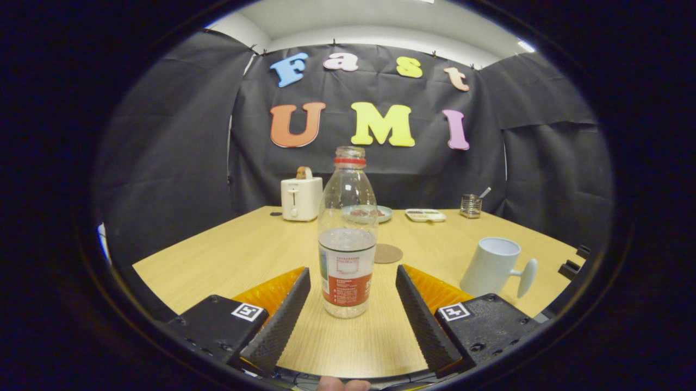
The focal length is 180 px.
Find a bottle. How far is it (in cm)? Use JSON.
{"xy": [346, 221], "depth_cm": 16.1}
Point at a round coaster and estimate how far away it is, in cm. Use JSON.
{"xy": [387, 253], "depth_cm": 40.9}
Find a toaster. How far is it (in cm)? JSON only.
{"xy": [300, 190], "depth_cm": 59.4}
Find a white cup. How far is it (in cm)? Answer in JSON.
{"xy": [489, 270], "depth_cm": 18.8}
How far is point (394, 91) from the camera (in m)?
0.81
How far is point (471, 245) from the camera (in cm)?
43.7
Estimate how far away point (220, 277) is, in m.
0.24
